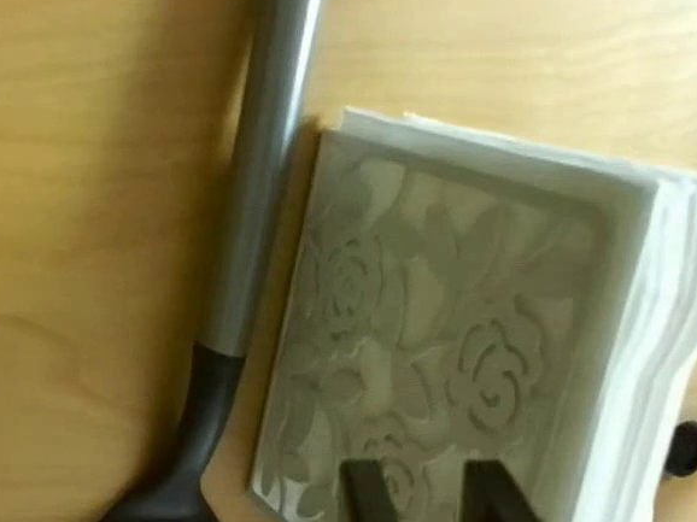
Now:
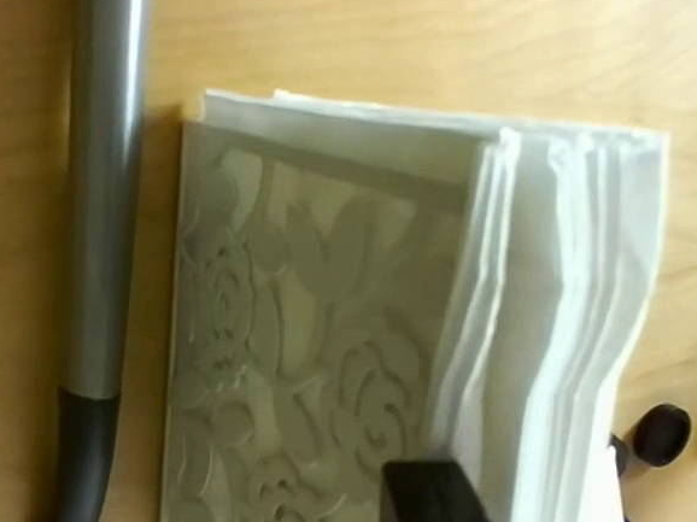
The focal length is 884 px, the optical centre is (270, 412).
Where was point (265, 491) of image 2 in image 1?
[370, 444]
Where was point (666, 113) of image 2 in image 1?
out of view
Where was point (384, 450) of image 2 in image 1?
[497, 407]
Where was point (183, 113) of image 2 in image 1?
[321, 123]
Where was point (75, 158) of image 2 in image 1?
[240, 152]
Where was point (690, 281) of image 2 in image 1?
out of view
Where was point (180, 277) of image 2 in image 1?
[303, 262]
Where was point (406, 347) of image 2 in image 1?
[532, 326]
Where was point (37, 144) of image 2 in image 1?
[205, 137]
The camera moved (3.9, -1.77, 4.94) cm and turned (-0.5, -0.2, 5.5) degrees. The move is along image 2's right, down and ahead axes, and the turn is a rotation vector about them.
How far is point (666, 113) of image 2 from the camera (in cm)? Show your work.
Match in image 1: out of view, so can't triangulate
Estimated depth ≈ 37.6 cm
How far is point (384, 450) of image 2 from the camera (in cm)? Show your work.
Match in image 1: (497, 407)
Lens distortion: small
Corrected for the turn = (497, 407) rotated by (0.5, 0.2, -5.5) degrees = (498, 377)
Parallax in x = 498 − 384 = 114 px
Pixels from centre = 498 − 270 = 228 px
Depth = (focal length × move right − pixels from centre × move ahead) / parallax = (884 × 3.9 − 228 × 4.94) / 114 = (3447.6 − 1126.32) / 114 = 2321.28 / 114 = 20.4 cm
